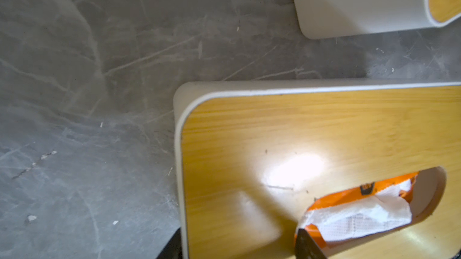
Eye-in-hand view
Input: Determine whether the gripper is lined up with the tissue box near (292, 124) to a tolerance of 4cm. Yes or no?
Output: no
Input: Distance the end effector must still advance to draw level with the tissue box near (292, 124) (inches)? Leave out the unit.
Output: 0.3
